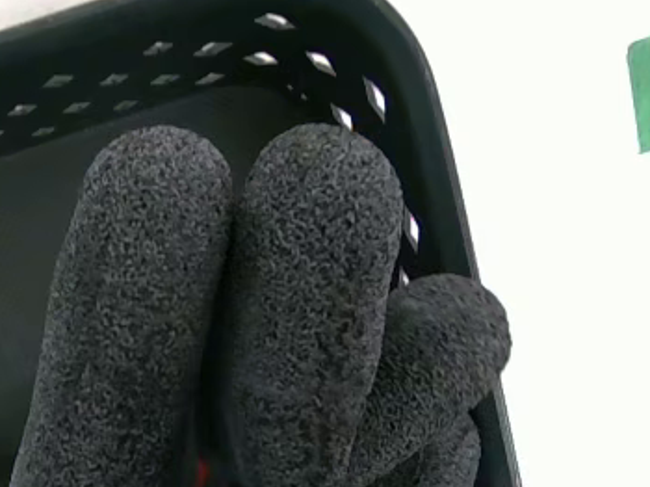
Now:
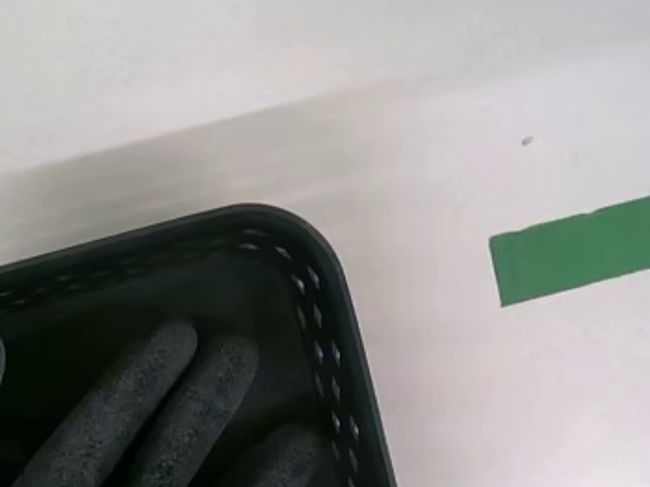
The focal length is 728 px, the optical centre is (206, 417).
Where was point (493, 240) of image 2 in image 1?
[634, 49]
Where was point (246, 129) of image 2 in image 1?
out of view
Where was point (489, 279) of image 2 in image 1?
[625, 110]
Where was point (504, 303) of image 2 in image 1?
[643, 147]
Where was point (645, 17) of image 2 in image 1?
out of view
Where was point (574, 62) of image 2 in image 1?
out of view
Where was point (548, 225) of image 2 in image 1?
out of view
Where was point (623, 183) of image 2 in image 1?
out of view
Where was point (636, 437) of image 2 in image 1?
out of view
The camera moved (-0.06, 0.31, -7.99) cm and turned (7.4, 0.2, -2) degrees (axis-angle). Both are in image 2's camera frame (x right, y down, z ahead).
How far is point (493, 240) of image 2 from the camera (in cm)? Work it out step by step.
In image 1: (634, 49)
Lens distortion: small
Without the rotation = (634, 49) rotated by (-7.4, -0.2, 2) degrees = (619, 175)
Shift in x = 619 − 493 = 126 px
Pixels from centre = 619 − 206 = 413 px
Depth = (focal length × move right − pixels from centre × move ahead) / shift = (728 × (-0.06) − 413 × (-7.99)) / 126 = (-43.68 − (-3299.87)) / 126 = 3256.19 / 126 = 25.8 cm
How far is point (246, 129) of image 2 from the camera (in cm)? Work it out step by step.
In image 1: out of view, so can't triangulate
Depth ≈ 24.5 cm
